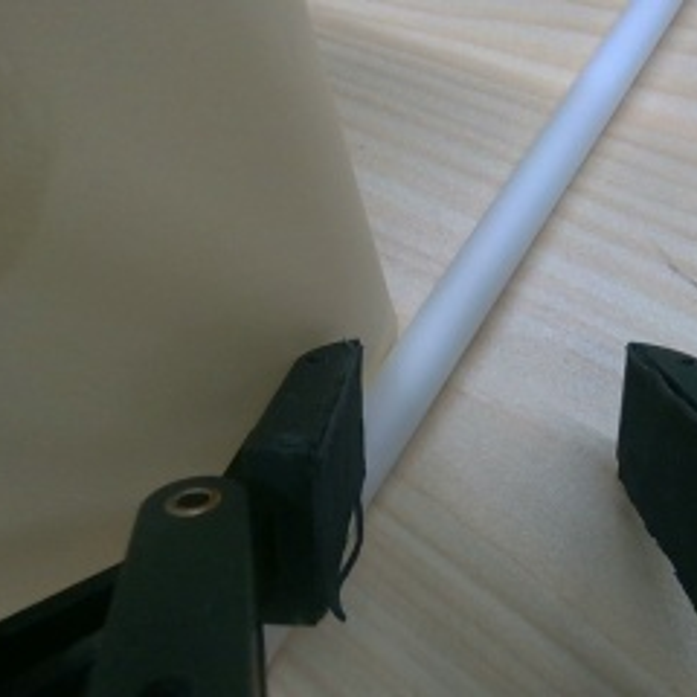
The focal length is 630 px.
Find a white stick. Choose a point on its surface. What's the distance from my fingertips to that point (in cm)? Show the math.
Where the fingertips would meet: at (487, 384), depth ≈ 11.2 cm
White stick: at (439, 332), depth ≈ 12.8 cm
Forward = object depth − fingertip depth = 12.8 − 11.2 = 1.6 cm
Right of the fingertips ≈ -0.8 cm
Down from the fingertips ≈ -1.0 cm
Distance = √(forward² + right² + down²) = √(1.6² + (-0.8)² + (-1.0)²) = 2.0 cm
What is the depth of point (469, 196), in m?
0.150
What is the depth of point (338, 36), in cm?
18.6
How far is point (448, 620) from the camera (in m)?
0.107
